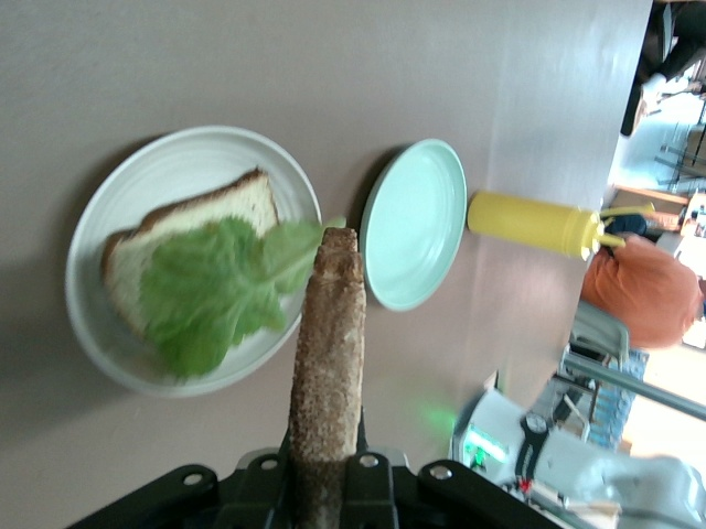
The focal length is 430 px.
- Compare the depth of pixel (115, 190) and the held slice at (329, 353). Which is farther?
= pixel (115, 190)
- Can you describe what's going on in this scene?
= A black gripper is working at a grey table where a sandwich seems to be in the making, with food on a white plate, a pale green dish and a yellow squeeze bottle nearby. The view is turned sideways, and in the background there are people, chairs and a light-coloured robot arm with a glowing green light.
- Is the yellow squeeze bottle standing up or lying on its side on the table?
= The yellow squeeze bottle is standing upright on the table.
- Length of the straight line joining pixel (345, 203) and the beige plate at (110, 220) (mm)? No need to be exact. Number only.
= 224
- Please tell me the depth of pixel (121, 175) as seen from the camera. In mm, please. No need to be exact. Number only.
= 254
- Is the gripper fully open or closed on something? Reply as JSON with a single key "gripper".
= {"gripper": "closed on something"}
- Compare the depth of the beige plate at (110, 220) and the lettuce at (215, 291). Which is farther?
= lettuce
